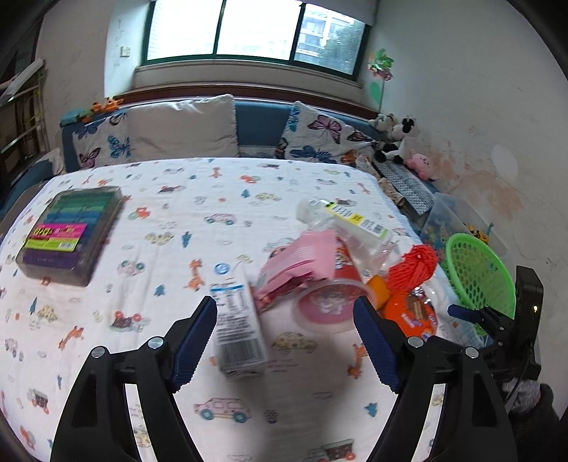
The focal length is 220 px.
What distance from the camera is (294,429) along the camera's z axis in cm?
15.7

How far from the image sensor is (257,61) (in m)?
1.355

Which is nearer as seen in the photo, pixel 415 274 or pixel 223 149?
pixel 415 274

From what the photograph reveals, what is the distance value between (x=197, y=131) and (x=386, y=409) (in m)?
1.190

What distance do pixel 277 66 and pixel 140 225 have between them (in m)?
1.811

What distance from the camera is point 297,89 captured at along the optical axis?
1443mm

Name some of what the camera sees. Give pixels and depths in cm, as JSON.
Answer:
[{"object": "small white milk carton", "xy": [238, 326], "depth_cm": 17.0}]

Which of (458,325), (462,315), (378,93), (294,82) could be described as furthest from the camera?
(294,82)

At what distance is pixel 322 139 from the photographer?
3.672 ft

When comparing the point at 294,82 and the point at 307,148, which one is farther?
the point at 294,82

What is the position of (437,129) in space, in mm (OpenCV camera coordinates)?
(962, -702, 974)

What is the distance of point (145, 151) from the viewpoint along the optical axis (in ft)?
2.891

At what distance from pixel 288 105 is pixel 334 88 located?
0.880 metres

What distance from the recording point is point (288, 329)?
9.54 inches

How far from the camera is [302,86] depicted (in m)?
1.549

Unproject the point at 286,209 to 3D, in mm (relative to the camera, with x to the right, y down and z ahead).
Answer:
(6, -62, 410)

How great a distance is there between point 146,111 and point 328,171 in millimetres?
977

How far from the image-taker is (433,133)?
101.4cm
